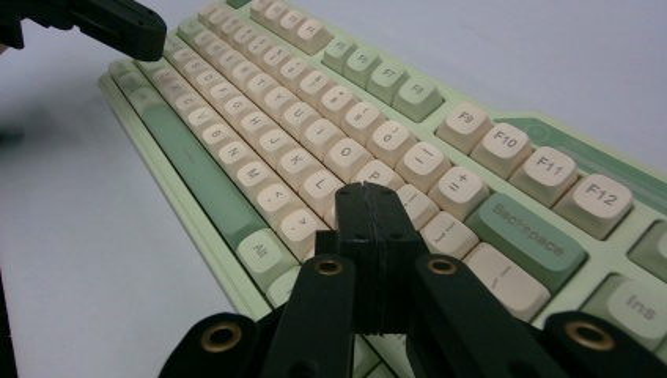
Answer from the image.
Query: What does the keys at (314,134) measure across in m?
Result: 0.016m
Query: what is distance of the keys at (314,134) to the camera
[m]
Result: I'd say 0.165m.
